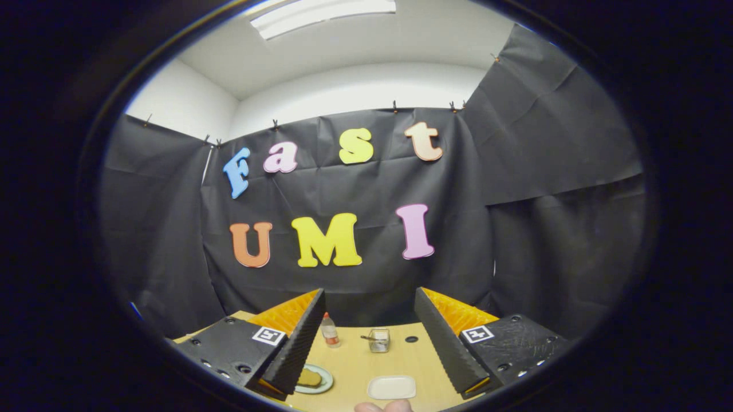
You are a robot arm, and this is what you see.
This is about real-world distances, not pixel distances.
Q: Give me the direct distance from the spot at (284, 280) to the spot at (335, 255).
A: 0.371 m.
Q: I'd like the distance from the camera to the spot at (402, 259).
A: 0.901 m.
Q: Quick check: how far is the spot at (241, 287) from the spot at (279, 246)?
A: 0.464 m.
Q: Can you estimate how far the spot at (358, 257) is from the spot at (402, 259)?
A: 0.227 m.
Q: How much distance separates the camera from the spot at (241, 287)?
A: 0.860 m.
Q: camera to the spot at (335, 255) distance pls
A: 0.936 m.
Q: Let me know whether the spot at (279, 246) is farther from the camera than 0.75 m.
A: Yes.
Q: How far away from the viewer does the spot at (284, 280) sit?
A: 0.907 m.
